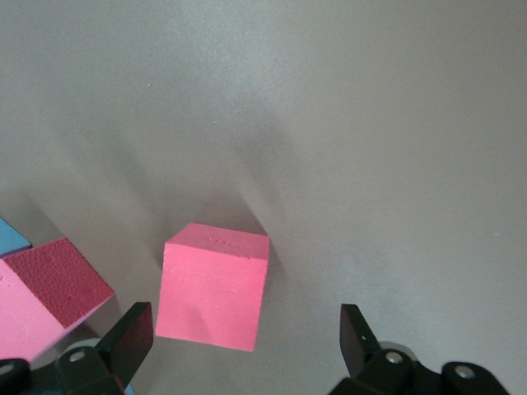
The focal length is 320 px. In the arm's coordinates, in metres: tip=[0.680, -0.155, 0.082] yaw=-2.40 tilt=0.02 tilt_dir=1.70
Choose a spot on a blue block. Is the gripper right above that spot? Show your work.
Blue block: pixel (13, 243)
Where the gripper would land: (249, 301)
Gap right in the picture ≈ -0.186 m
Gap up in the picture ≈ 0.025 m
Picture right, in the arm's axes = (cos(yaw), sin(yaw)) = (cos(-2.40), sin(-2.40)) = (-0.737, -0.675)
Picture up, in the arm's axes = (-sin(yaw), cos(yaw)) = (0.675, -0.737)
Move = gap right × picture right + gap up × picture up = -0.186 × (-0.737, -0.675) + 0.025 × (0.675, -0.737) = (0.154, 0.107) m
New position = tip + move = (0.680, -0.155) + (0.154, 0.107) = (0.834, -0.048) m
Length of the move = √(0.154² + 0.107²) = 0.188 m
Lined up (within 0.02 m)? 0.188 ≥ 0.02, so no
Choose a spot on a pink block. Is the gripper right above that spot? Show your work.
Pink block: pixel (215, 267)
Where the gripper would land: (249, 301)
Gap right in the picture ≈ -0.019 m
Gap up in the picture ≈ 0.022 m
Picture right, in the arm's axes = (cos(yaw), sin(yaw)) = (cos(-2.40), sin(-2.40)) = (-0.737, -0.675)
Picture up, in the arm's axes = (-sin(yaw), cos(yaw)) = (0.675, -0.737)
Move = gap right × picture right + gap up × picture up = -0.019 × (-0.737, -0.675) + 0.022 × (0.675, -0.737) = (0.029, -0.003) m
New position = tip + move = (0.680, -0.155) + (0.029, -0.003) = (0.709, -0.158) m
Length of the move = √(0.029² + (-0.003)²) = 0.029 m
Lined up (within 0.02 m)? 0.029 ≥ 0.02, so no
